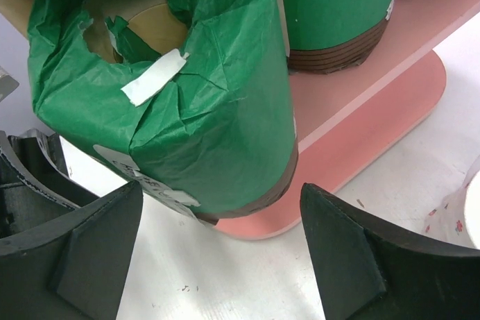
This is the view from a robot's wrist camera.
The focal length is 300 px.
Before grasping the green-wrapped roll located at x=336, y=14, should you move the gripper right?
yes
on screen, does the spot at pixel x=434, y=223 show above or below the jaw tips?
In the image, the spot at pixel x=434, y=223 is below the jaw tips.
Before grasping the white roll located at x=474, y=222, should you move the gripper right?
yes
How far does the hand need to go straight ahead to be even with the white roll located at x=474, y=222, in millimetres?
23mm or so.
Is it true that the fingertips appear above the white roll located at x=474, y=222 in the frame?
Yes.
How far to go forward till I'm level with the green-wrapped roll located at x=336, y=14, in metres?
0.106m along the approach axis.
